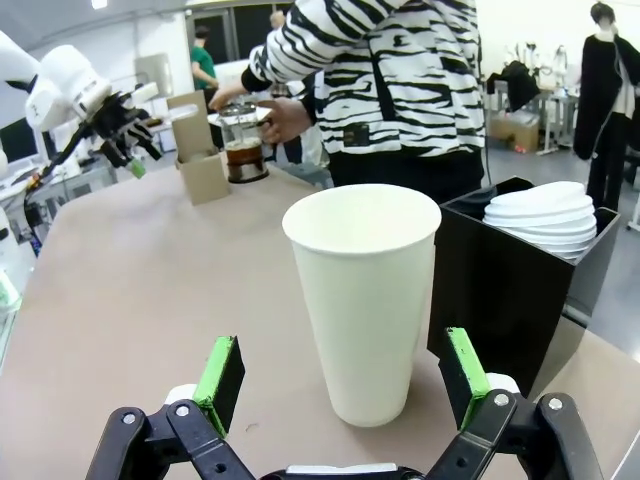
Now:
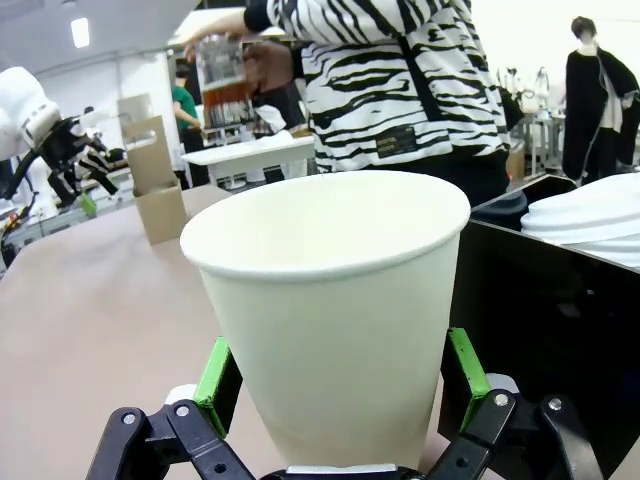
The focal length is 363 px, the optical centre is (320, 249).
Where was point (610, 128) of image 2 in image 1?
[622, 113]
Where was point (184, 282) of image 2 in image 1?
[230, 238]
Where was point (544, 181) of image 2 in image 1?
[512, 180]
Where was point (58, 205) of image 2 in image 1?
[81, 164]
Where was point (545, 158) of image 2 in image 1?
[559, 135]
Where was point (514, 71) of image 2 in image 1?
[533, 46]
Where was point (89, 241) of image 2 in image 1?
[130, 201]
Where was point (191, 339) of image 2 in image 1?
[244, 282]
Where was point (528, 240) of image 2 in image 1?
[477, 223]
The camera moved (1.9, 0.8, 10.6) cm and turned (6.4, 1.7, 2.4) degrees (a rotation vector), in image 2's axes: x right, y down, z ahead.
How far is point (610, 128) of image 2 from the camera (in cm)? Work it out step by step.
Same point in image 1: (622, 113)
Lens distortion: too large to triangulate
Depth by eye ≈ 195.8 cm
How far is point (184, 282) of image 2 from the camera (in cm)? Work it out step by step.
Same point in image 1: (230, 238)
Lens distortion: too large to triangulate
Depth by eye ≈ 44.7 cm
